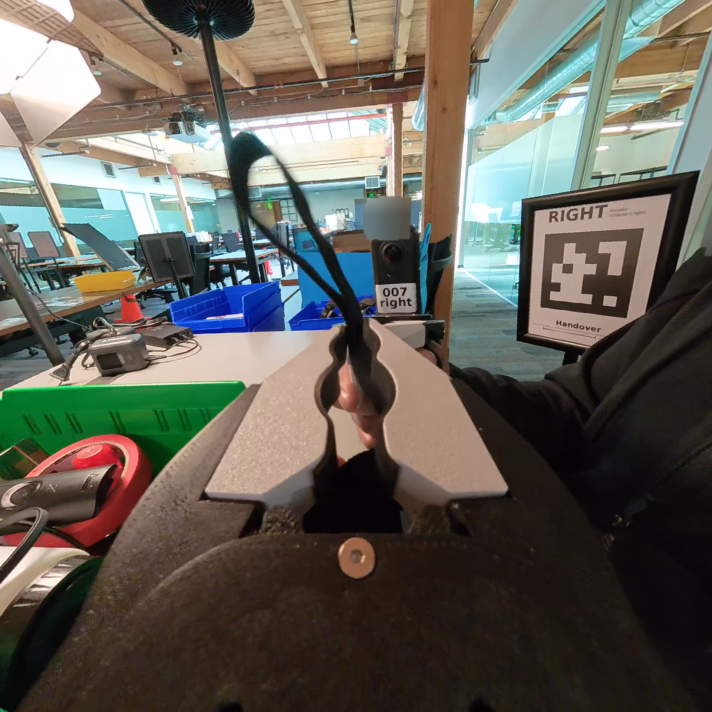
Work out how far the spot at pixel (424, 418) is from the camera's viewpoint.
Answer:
Approximately 0.08 m.
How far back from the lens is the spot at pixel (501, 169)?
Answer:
Approximately 3.92 m.
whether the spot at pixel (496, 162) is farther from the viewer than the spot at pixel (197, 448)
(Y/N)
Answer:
Y.
